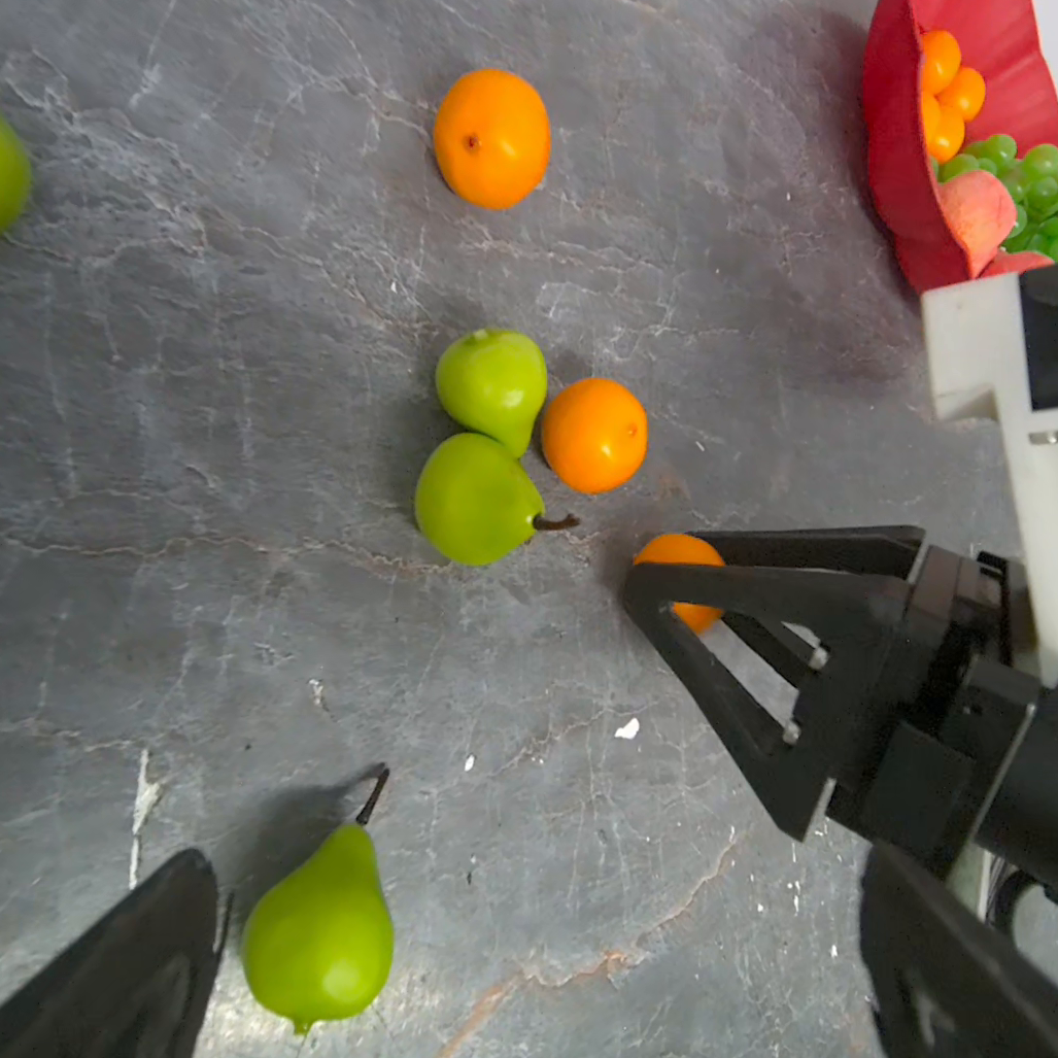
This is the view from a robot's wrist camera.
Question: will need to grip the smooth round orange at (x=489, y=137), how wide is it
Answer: approx. 3.2 centimeters

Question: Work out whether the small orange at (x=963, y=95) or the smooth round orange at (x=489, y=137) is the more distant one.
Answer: the small orange

